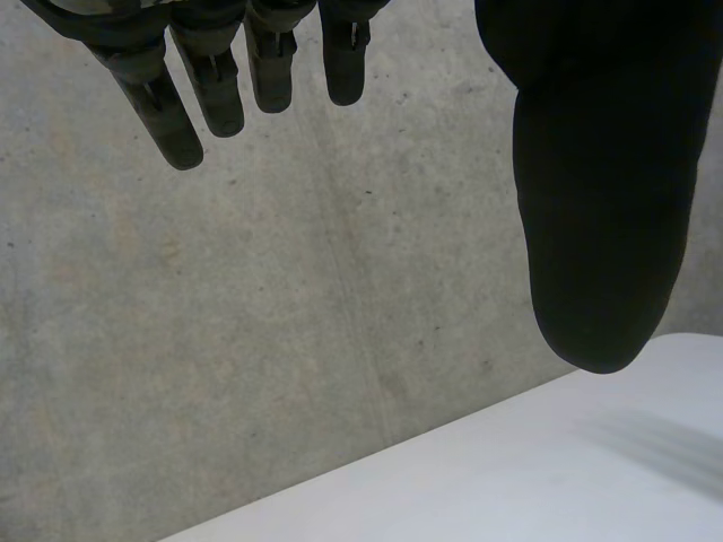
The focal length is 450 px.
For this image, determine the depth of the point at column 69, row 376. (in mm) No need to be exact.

Around 620mm.

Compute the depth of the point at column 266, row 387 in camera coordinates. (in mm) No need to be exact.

Around 694mm.

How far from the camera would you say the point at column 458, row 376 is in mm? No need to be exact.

Around 788mm.

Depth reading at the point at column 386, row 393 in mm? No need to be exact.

Around 750mm.

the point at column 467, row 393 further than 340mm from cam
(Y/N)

Y.

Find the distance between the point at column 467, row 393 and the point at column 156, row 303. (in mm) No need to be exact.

Around 539mm.

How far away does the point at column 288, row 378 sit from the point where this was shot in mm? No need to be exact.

Around 705mm.

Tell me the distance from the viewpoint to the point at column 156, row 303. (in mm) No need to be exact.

Around 652mm.

